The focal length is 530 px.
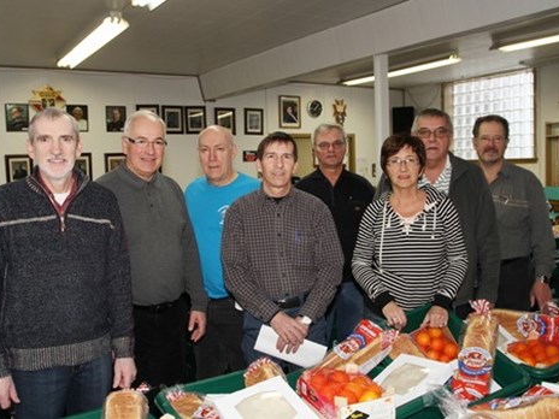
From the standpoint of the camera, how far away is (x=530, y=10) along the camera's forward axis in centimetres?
460

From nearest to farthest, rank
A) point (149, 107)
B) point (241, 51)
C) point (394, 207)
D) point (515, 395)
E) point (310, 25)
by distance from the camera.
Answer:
point (515, 395) < point (394, 207) < point (310, 25) < point (241, 51) < point (149, 107)

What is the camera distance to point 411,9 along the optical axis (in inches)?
222

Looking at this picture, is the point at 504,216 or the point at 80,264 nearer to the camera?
the point at 80,264

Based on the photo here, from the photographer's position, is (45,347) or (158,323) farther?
(158,323)

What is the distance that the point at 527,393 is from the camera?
1.35 metres

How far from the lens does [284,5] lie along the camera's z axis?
5.84 meters

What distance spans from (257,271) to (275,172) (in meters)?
0.43

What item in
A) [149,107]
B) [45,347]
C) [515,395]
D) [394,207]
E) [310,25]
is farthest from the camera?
[149,107]

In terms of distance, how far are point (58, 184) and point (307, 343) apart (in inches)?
45.1

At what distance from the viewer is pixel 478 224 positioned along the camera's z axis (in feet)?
8.30

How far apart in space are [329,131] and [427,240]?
44.8 inches

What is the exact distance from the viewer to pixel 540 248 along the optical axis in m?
3.13

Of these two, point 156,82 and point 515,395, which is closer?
point 515,395

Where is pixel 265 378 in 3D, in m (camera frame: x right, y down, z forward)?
(-0.04, 0.46, 1.43)

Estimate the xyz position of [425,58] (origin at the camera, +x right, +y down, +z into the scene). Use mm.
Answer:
(2374, -2455, 8661)

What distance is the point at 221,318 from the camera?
9.09ft

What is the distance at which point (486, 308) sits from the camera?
5.70 ft

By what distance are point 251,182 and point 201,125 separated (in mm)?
7803

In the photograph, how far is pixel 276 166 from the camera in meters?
2.23

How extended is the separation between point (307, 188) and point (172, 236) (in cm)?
95

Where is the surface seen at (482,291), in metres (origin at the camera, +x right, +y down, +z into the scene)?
(0.97, 0.40, 2.56)

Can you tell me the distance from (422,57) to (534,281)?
6.26 meters
